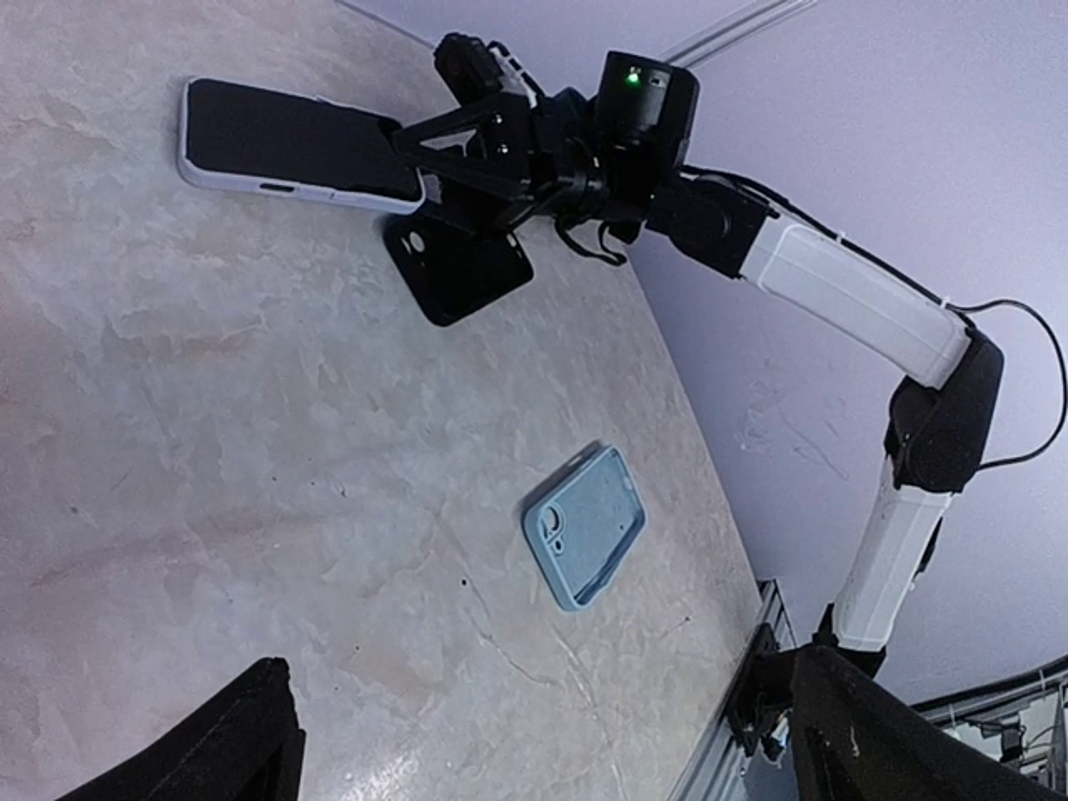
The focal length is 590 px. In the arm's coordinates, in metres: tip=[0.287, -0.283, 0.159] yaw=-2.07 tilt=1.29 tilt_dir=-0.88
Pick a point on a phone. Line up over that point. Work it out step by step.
Phone: at (246, 137)
Where the gripper would land: (207, 706)
Error right in the picture ≈ -0.078 m, ignoring height (the point only appears right of the landing spot because of the viewpoint)
Error up in the picture ≈ 0.259 m
Picture right, in the arm's axes = (cos(yaw), sin(yaw)) = (cos(-2.07), sin(-2.07)) = (-0.479, -0.878)
Picture up, in the arm's axes = (-sin(yaw), cos(yaw)) = (0.878, -0.479)
Move = error right × picture right + error up × picture up = -0.078 × (-0.479, -0.878) + 0.259 × (0.878, -0.479) = (0.265, -0.056) m
Target = tip + move = (0.287, -0.283) + (0.265, -0.056) = (0.552, -0.339) m
Distance to move = √(0.265² + (-0.056)²) = 0.271 m
Lined up before the move (within 0.02 m)? 0.271 ≥ 0.02, so no
